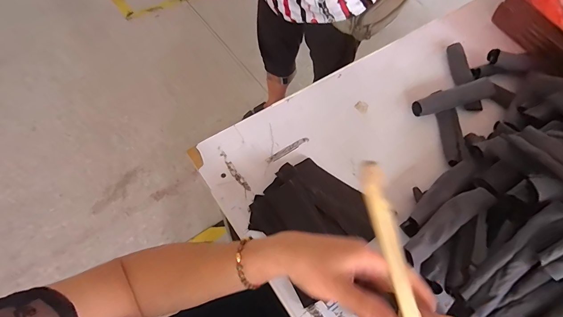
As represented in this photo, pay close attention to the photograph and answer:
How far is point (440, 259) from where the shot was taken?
0.38 metres

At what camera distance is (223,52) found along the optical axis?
203.8 cm

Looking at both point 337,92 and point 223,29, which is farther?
point 223,29

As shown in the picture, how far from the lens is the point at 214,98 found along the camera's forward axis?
2132mm

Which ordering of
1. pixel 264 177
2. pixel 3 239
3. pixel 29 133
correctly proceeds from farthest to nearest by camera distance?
1. pixel 29 133
2. pixel 3 239
3. pixel 264 177

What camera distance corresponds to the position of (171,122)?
216.4 cm

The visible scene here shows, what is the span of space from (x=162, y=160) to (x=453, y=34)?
1160 mm

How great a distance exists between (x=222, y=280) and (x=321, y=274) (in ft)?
0.38

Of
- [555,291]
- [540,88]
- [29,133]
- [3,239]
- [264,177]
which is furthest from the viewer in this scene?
[29,133]

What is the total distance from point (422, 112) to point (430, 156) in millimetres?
81

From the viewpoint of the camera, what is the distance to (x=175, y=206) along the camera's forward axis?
1269 mm

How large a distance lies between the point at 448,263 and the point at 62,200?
1419 millimetres

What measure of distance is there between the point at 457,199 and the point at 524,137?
0.13 meters

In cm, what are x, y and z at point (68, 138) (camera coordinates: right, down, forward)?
(-94.1, -8.8, 139.3)

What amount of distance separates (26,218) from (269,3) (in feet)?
4.06

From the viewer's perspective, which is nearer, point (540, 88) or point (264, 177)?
point (264, 177)

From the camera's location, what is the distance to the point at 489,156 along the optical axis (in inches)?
18.49

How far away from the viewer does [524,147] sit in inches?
16.44

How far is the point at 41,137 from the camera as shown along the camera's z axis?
1.38m

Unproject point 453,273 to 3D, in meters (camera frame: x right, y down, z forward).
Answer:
(0.206, 0.138, 0.378)

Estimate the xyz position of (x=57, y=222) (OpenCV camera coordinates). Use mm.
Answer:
(-876, 250, 1230)

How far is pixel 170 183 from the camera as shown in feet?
4.35
